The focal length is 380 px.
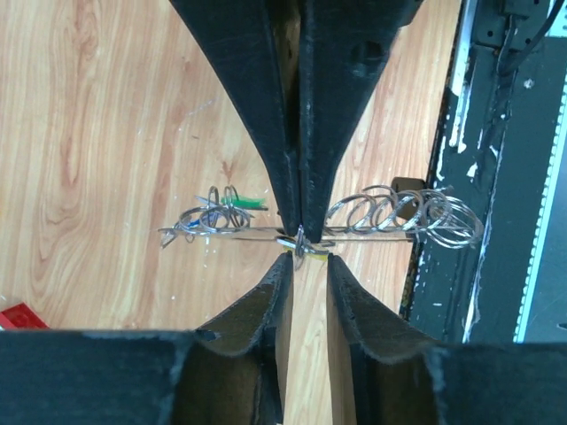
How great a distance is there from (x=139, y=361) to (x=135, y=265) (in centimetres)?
40.2

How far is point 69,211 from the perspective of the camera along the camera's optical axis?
0.41 m

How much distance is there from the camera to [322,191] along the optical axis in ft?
0.40

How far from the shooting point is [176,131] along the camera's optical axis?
1.305 feet

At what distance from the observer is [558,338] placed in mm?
391

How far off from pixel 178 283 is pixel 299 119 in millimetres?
335

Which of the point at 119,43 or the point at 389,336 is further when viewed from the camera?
the point at 119,43

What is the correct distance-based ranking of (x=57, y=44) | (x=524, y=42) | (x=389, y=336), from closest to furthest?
(x=389, y=336)
(x=524, y=42)
(x=57, y=44)

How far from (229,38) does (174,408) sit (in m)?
0.07

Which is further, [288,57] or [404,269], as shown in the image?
[404,269]

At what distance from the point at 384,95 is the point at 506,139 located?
0.14 meters

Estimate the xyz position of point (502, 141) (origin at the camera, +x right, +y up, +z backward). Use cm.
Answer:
(22.8, 7.4, -38.1)

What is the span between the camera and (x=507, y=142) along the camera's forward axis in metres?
0.38

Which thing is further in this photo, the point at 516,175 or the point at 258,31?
the point at 516,175

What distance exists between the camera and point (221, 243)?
15.81 inches

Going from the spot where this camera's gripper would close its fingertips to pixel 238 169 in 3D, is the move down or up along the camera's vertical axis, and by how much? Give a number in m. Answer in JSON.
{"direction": "up", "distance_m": 0.063}

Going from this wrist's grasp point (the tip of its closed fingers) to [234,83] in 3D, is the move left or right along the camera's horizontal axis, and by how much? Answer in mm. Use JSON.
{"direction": "left", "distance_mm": 22}

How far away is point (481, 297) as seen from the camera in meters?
0.39

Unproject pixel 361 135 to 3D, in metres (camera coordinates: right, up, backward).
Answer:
(0.080, 0.080, -0.391)

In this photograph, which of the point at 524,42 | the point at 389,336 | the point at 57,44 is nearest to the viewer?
the point at 389,336

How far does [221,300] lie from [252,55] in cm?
35.0

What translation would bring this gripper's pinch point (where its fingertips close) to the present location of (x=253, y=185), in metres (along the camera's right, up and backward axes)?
(-0.040, 0.047, -0.249)

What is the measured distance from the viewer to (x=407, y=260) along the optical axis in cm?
39.6

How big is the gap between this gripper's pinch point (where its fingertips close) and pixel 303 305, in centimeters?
26.7

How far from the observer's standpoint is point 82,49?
39.7 centimetres

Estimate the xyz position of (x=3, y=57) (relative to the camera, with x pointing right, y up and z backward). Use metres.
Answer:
(-0.277, 0.154, -0.401)
